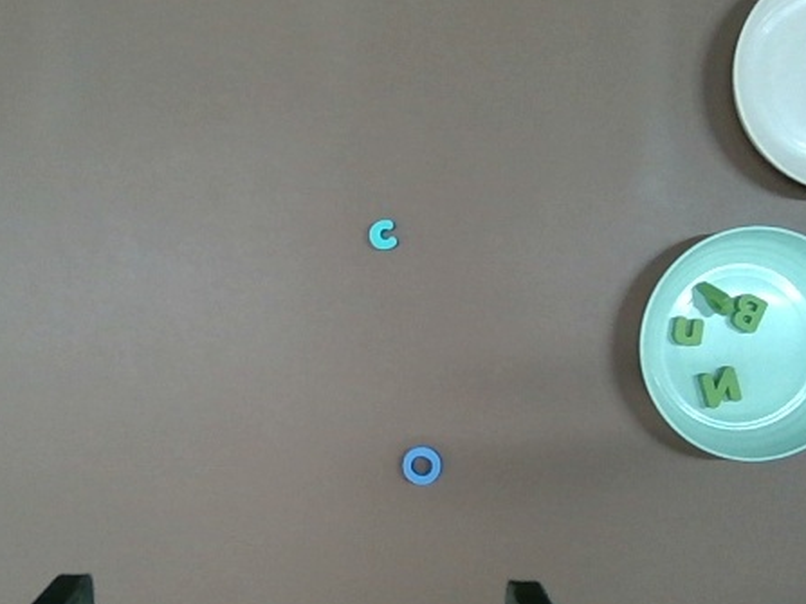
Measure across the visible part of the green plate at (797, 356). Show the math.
Real size ~ 19.9 cm
Edges: (756, 228), (756, 460)
Size in the image = 460 - 228 = 232 px
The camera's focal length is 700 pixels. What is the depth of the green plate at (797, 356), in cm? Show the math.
Distance = focal length * real size / size in the image = 700 * 19.9 / 232 = 60.0 cm
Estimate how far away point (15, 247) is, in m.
0.602
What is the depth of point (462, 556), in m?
0.615
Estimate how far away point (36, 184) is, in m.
0.600
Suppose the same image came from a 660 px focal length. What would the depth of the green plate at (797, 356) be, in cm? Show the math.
Distance = focal length * real size / size in the image = 660 * 19.9 / 232 = 56.6 cm
